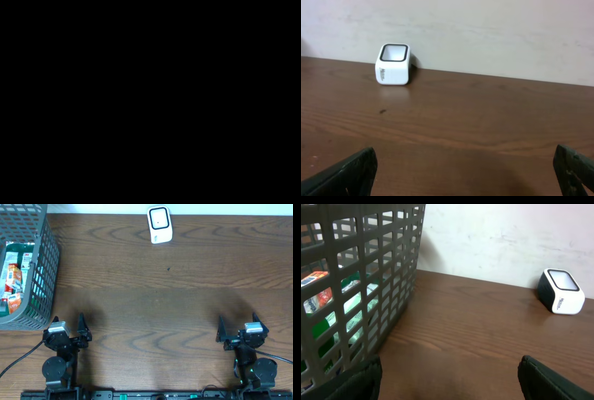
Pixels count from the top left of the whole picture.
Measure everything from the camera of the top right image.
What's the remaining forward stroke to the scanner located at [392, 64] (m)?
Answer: 0.391
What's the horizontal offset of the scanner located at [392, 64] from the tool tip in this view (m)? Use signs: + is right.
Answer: -0.190
